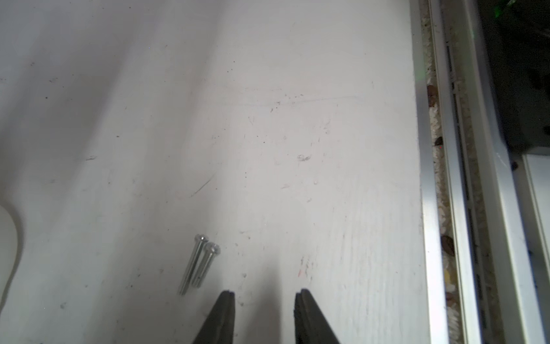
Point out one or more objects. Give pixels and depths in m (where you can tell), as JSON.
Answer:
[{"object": "white desktop", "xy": [295, 151], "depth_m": 0.152}, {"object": "aluminium rail", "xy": [430, 219]}]

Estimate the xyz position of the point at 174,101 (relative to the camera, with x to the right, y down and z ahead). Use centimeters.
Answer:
(-8.0, -5.2, 17.0)

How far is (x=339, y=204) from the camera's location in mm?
140

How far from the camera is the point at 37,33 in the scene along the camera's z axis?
20.4cm

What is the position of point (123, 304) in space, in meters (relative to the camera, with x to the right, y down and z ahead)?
(-0.090, 0.073, 0.125)

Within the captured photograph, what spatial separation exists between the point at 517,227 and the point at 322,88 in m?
0.141

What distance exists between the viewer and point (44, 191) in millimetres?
150

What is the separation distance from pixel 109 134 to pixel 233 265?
0.134 meters

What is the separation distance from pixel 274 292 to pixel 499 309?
0.128 metres

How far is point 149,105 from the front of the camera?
17.0 centimetres

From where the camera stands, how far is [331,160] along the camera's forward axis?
0.149 m

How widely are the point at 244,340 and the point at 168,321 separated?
45 millimetres

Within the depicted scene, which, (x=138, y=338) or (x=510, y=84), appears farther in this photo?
(x=510, y=84)

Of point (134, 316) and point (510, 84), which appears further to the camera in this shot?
point (510, 84)

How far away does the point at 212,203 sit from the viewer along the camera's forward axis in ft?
0.468

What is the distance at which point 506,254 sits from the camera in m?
0.130

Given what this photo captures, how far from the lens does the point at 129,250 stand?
135 millimetres
